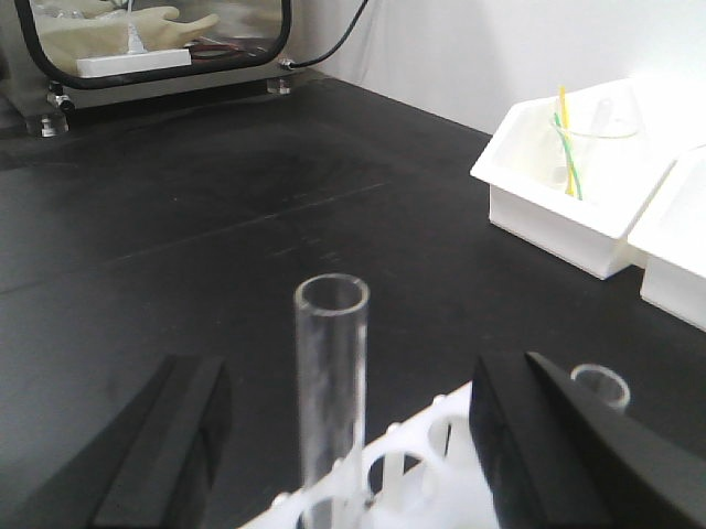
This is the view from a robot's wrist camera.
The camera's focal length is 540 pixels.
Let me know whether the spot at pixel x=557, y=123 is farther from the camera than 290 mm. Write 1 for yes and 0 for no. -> 1
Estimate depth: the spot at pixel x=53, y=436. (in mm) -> 338
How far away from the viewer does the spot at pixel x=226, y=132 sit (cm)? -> 86
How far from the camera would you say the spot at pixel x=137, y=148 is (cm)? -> 79
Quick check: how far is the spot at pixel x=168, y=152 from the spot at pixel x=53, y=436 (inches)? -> 20
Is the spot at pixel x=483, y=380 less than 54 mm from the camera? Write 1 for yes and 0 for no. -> 0
